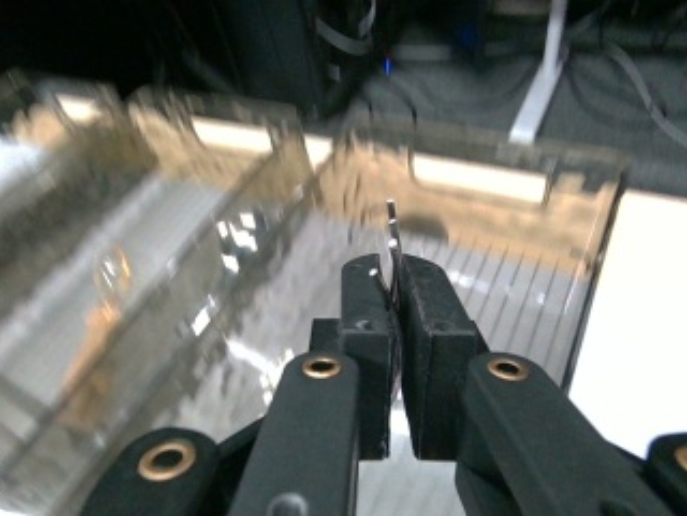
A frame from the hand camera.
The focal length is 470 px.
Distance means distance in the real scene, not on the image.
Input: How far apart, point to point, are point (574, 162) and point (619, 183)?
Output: 2.6 cm
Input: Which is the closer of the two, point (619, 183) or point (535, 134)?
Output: point (619, 183)
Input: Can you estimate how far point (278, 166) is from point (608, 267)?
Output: 21.1 cm
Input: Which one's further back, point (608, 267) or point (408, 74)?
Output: point (408, 74)
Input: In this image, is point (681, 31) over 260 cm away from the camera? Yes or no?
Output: no
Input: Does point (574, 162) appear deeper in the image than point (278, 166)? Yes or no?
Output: no
